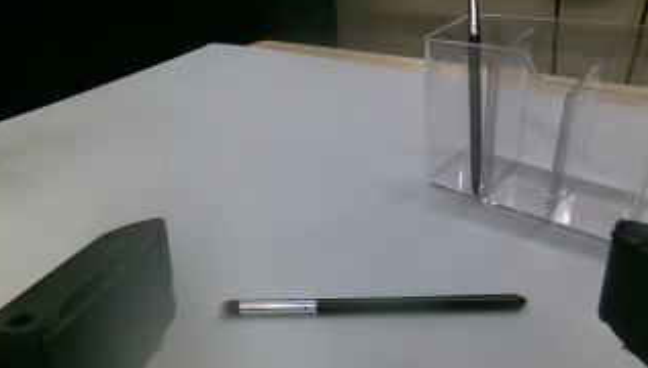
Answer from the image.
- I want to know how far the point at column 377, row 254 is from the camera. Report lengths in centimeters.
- ~25.5 centimeters.
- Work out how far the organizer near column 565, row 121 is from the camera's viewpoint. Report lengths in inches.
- ~8.7 inches.
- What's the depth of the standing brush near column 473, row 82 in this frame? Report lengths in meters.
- ~0.248 meters.
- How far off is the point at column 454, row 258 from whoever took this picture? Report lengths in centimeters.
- ~24.4 centimeters.
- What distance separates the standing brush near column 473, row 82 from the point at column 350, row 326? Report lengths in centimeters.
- ~14.9 centimeters.
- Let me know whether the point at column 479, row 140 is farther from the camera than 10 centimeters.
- Yep.
